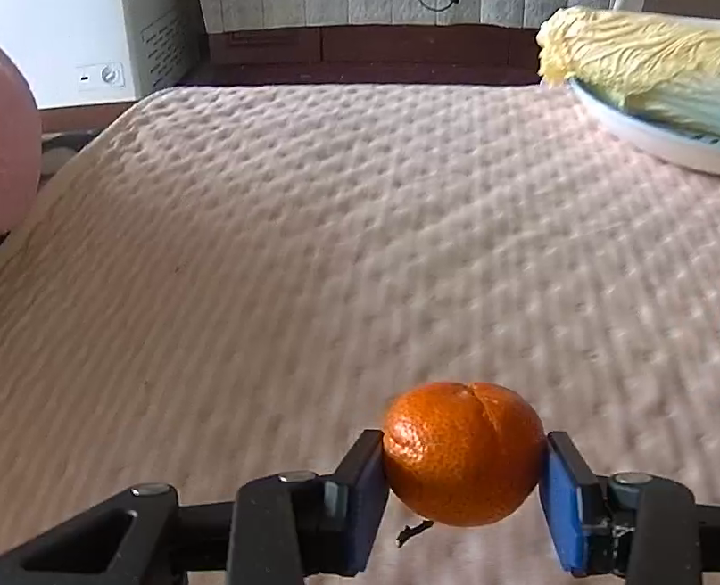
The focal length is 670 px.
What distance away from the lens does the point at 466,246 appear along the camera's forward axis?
12.46 inches

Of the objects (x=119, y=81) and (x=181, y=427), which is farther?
(x=119, y=81)

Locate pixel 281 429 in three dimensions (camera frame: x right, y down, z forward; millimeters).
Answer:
(-28, 48, 231)

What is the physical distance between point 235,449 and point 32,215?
219mm

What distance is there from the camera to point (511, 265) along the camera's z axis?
30.4 cm

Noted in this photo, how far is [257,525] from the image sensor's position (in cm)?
8.8

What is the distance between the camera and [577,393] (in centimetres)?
23.6

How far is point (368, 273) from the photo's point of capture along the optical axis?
0.303 meters

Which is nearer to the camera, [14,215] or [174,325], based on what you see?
[174,325]

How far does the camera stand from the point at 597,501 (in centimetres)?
10.3

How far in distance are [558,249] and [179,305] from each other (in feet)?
0.590

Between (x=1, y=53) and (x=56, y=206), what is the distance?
0.364ft

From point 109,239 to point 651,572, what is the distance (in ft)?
1.064

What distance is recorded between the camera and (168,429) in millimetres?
231

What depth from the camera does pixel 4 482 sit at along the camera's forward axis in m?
0.213

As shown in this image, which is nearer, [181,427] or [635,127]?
[181,427]

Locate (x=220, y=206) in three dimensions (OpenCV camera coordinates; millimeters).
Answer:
(-77, -47, 360)

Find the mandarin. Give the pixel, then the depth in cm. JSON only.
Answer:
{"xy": [464, 451], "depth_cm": 13.3}
